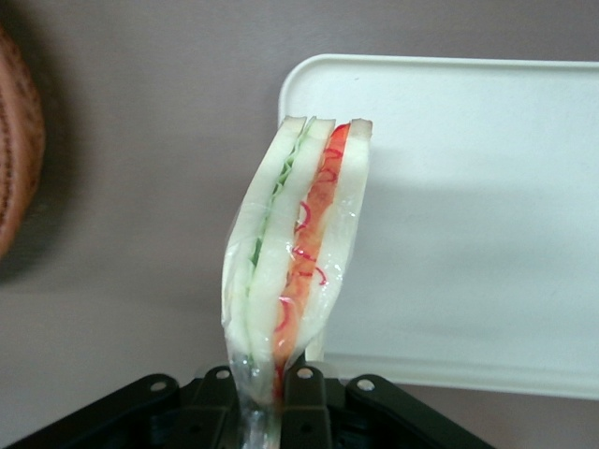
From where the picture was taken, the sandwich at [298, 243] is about 14.6 cm away.
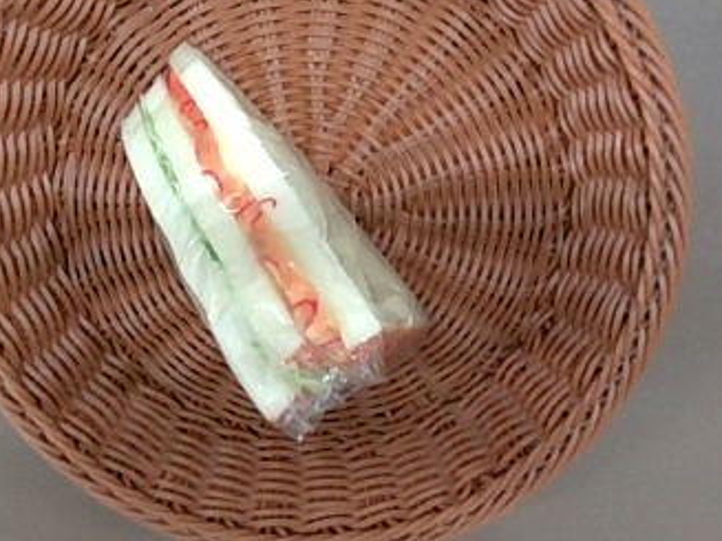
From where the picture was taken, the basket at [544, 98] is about 35.6 cm away.
